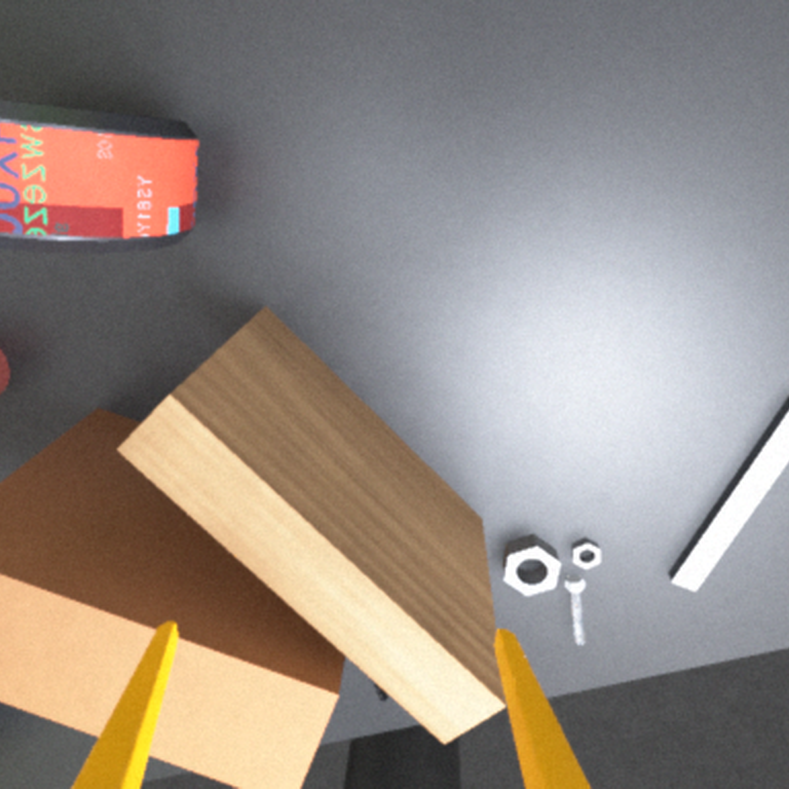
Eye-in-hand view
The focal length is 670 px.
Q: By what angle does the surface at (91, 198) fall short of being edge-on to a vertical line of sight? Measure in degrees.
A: Around 48°.
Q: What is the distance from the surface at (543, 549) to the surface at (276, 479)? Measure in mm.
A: Around 136 millimeters.
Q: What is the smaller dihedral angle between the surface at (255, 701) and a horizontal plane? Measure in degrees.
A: Around 0°.
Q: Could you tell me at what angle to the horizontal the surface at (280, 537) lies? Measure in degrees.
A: Around 0°.
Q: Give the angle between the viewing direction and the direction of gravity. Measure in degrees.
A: Around 20°.
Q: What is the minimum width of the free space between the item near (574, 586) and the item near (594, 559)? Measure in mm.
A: Around 6 millimeters.
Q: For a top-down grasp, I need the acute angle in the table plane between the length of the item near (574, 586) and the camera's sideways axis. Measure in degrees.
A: Around 81°.
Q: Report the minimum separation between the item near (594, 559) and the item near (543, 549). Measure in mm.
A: Around 6 millimeters.
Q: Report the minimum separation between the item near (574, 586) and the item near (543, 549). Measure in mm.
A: Around 5 millimeters.
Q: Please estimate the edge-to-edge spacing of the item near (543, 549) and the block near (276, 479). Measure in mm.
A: Around 14 millimeters.
